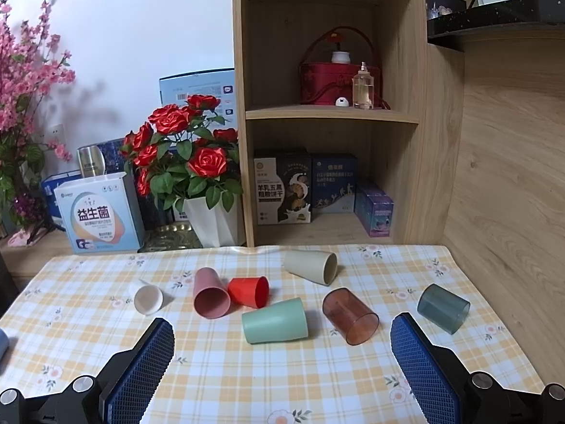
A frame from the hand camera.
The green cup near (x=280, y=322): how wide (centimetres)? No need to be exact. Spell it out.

six centimetres

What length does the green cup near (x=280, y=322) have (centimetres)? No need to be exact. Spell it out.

ten centimetres

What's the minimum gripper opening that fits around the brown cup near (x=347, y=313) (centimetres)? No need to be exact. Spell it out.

six centimetres

